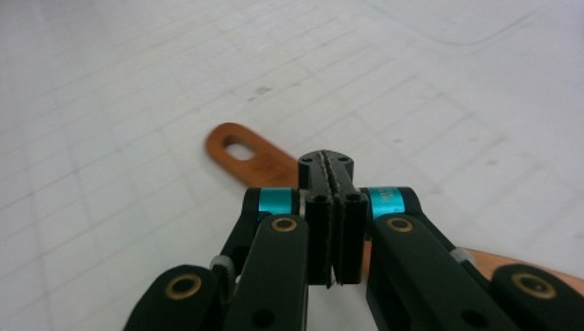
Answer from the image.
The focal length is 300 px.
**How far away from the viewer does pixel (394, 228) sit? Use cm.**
Depth: 6.3cm.

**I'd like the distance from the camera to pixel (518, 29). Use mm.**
Pixel (518, 29) sits about 195mm away.

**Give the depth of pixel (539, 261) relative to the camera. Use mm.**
118mm from the camera.

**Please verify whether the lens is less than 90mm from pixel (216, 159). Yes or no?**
no

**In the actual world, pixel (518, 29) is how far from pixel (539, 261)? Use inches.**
Roughly 6.2in.

